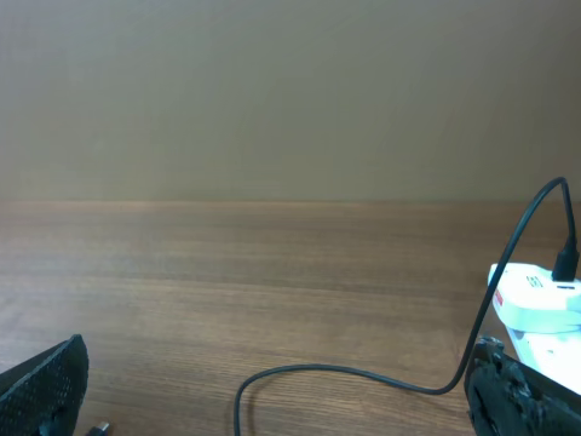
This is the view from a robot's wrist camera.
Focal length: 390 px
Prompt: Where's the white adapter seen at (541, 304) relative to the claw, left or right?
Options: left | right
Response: right

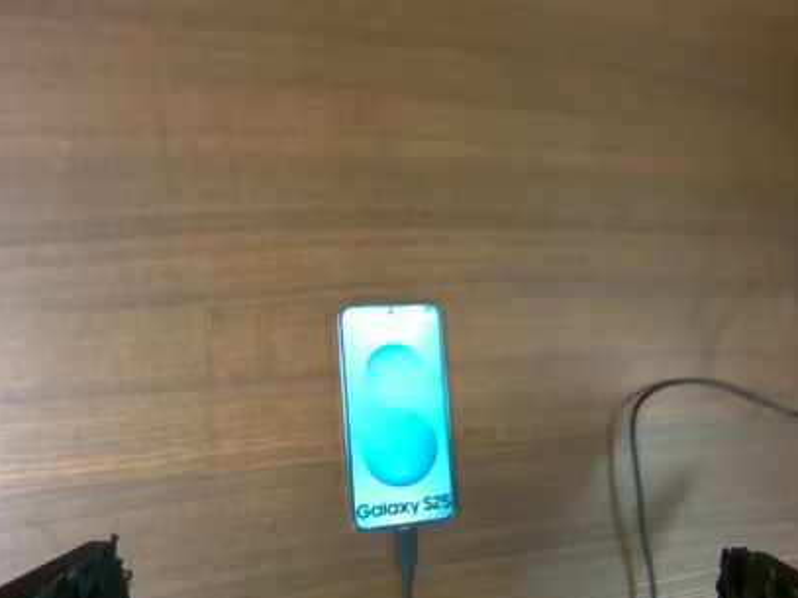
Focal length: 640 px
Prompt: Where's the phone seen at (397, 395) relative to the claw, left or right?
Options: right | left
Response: left

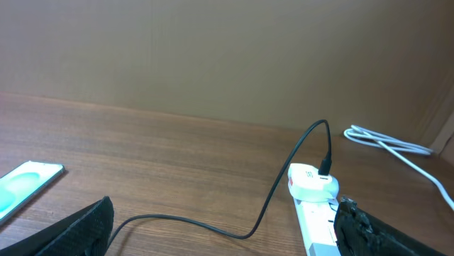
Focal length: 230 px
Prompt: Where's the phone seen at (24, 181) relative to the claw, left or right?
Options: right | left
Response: left

